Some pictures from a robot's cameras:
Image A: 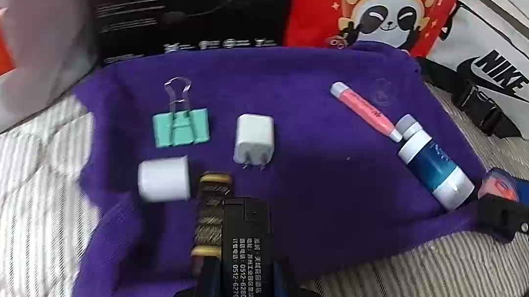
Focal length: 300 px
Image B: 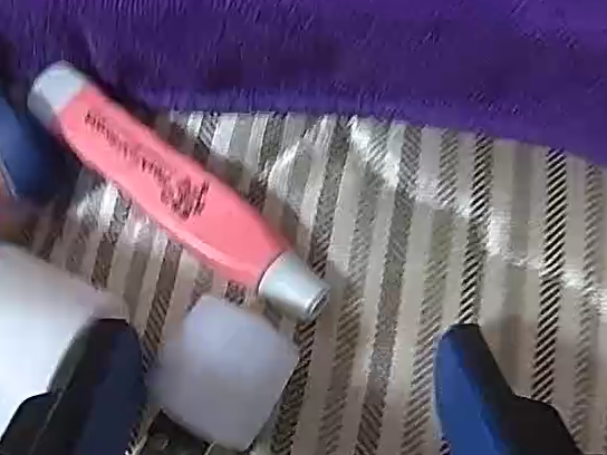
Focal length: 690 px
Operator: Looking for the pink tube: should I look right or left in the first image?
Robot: right
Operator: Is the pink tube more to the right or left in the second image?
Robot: left
